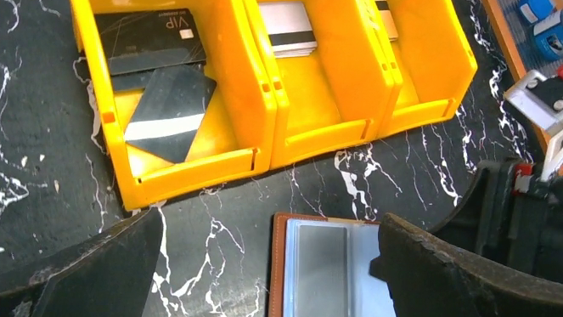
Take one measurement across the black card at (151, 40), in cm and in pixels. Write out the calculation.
True size ≈ 5.2 cm
Edge pixels: (147, 11), (155, 68)
Size in pixels = √((155 − 147)² + (68 − 11)²) = 58 px
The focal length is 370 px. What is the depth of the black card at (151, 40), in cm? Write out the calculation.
Depth = focal length × true size / size in pixels = 370 × 5.2 / 58 = 33.2 cm
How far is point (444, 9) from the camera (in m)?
0.39
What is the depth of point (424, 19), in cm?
40.9
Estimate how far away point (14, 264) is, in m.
0.26
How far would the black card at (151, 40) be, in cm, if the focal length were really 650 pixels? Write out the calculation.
Depth = focal length × true size / size in pixels = 650 × 5.2 / 58 = 58.3 cm
